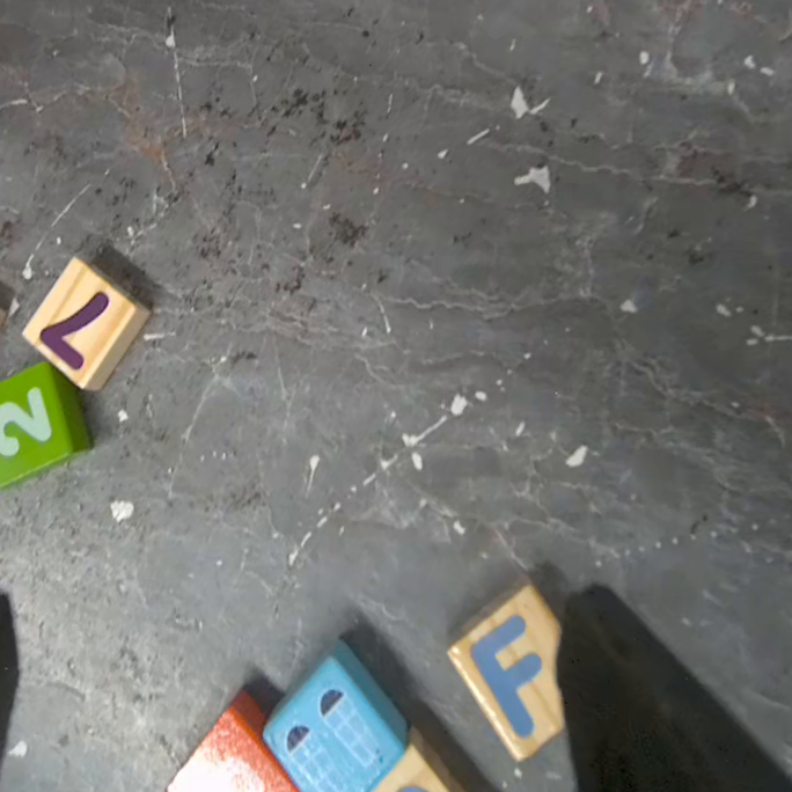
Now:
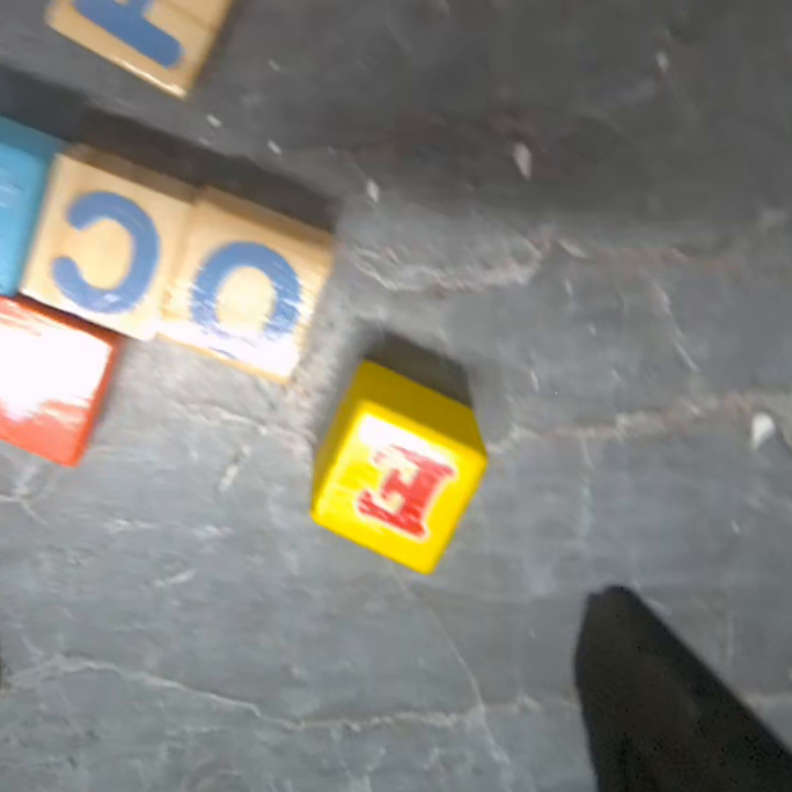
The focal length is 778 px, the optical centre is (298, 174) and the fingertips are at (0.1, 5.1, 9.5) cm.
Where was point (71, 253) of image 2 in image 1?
out of view
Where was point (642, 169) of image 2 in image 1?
out of view
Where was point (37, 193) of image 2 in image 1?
[386, 768]
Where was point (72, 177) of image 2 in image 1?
[410, 768]
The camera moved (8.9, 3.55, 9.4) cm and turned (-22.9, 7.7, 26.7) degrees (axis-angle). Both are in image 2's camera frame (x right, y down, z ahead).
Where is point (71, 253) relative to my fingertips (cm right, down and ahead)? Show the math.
In image 1: out of view, so can't triangulate
Depth by eye ≈ 16.1 cm
Right of the camera = (x - centre x) · depth / focal length = (71 - 298) · 16.1 / 778 = -4.7 cm
Down from the camera = (y - centre y) · depth / focal length = (253 - 174) · 16.1 / 778 = 1.6 cm
From the fingertips = (right, down, depth) - fingertips = (-4.7, 1.6, 16.1) - (0.1, 5.1, 9.5) = (-4.8, -3.5, 6.6) cm
Between the fingers? no
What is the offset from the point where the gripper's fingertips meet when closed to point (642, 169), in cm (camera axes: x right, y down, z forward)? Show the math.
In image 1: out of view, so can't triangulate
Depth by eye ≈ 16.5 cm
Right of the camera = (x - centre x) · depth / focal length = (642 - 298) · 16.5 / 778 = 7.3 cm
Down from the camera = (y - centre y) · depth / focal length = (169 - 174) · 16.5 / 778 = -0.1 cm
From the fingertips = (right, down, depth) - fingertips = (7.3, -0.1, 16.5) - (0.1, 5.1, 9.5) = (7.2, -5.2, 7.0) cm
Between the fingers? no
